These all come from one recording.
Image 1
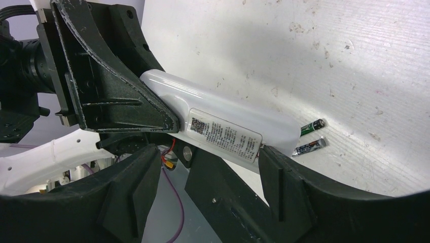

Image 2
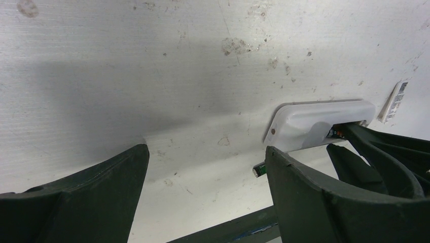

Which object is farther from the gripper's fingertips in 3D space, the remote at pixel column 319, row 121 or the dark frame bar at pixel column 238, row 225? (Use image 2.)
The dark frame bar

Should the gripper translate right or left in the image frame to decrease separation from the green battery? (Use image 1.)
Right

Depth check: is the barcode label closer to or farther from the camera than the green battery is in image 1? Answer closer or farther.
Closer

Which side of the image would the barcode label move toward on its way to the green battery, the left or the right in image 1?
Right

